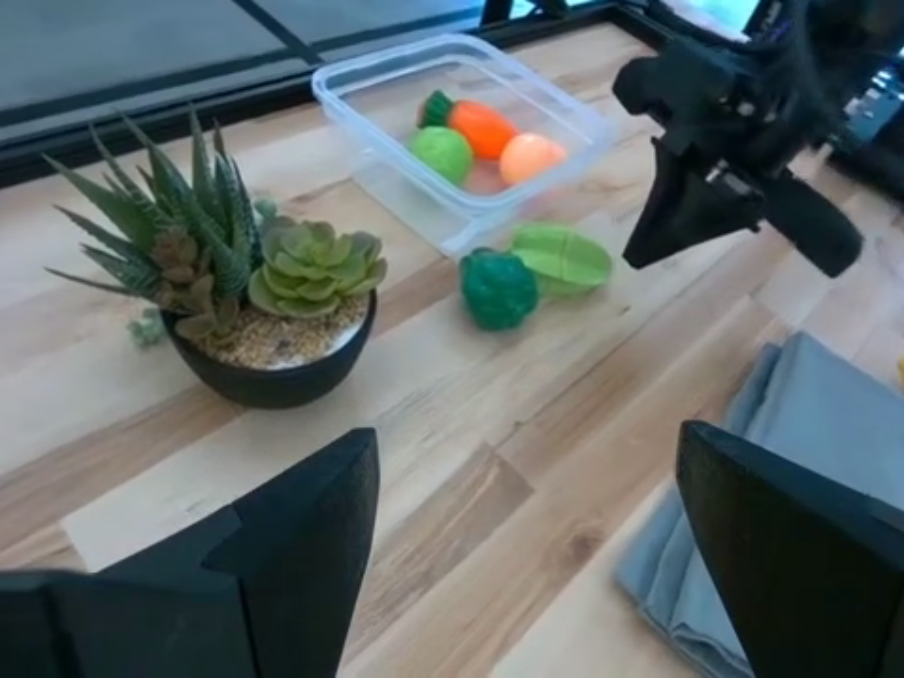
If this photo were mirrored by mistake, on which side of the potted plant at (260, 283) would the green pepper at (498, 285) appear, right or left?
Left.
Which piece, right or left, would the potted plant at (260, 283) land in if the picture were sliced top to bottom at a point between the green pepper at (498, 285) and the potted plant at (260, 283)?
Left.
